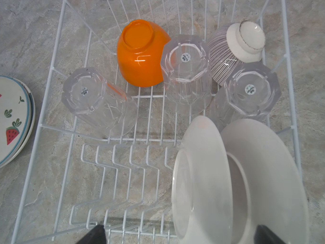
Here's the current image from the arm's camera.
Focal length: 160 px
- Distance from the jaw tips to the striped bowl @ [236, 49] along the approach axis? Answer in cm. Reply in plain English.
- The forward offset of the striped bowl @ [236, 49] from the gripper's fingertips along the gripper's pointing direction is 21.5 cm.
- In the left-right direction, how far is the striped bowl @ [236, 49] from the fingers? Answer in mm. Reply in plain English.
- The side-to-side move that centers the gripper on the striped bowl @ [236, 49] is 88 mm right.
